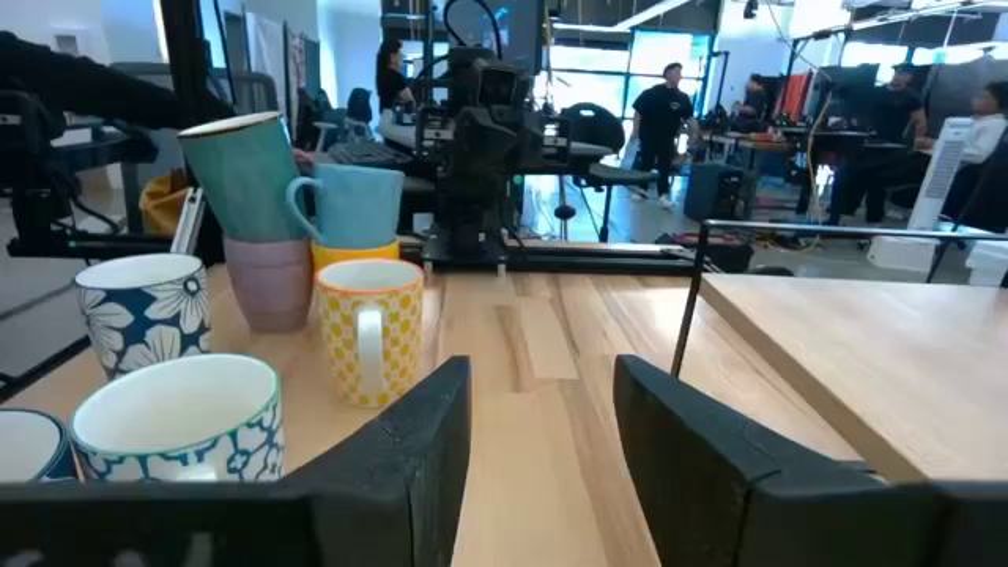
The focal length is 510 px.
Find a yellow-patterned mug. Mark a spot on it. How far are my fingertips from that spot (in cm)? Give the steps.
Where the fingertips would meet: at (545, 373), depth ≈ 10.9 cm
Yellow-patterned mug: at (363, 340), depth ≈ 36.3 cm
Ahead = object depth − fingertip depth = 36.3 − 10.9 = 25.4 cm
Right of the fingertips ≈ -10.5 cm
Down from the fingertips ≈ 2.0 cm
Total distance = √(ahead² + right² + down²) = √(25.4² + (-10.5)² + 2.0²) = 27.6 cm
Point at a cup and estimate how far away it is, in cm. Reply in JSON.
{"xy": [142, 292], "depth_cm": 36.3}
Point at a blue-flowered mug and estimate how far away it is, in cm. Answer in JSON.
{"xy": [37, 459], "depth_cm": 19.6}
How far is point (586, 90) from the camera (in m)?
4.935
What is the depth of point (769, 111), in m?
4.769
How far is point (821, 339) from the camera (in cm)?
23.7
